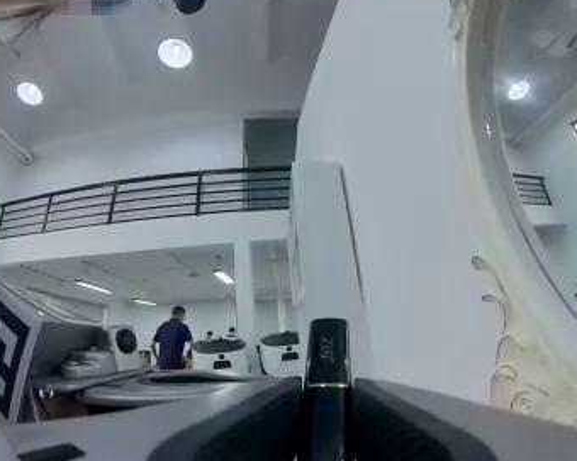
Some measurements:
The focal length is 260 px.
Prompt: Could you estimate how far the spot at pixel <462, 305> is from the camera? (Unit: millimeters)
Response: 385 mm

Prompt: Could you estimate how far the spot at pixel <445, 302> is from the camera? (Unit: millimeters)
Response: 439 mm

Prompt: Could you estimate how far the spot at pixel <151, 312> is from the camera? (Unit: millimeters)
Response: 5561 mm

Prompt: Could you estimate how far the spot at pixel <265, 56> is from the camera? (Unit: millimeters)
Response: 4141 mm

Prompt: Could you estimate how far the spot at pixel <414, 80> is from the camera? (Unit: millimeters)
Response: 508 mm

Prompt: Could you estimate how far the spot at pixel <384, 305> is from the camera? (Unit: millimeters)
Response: 793 mm

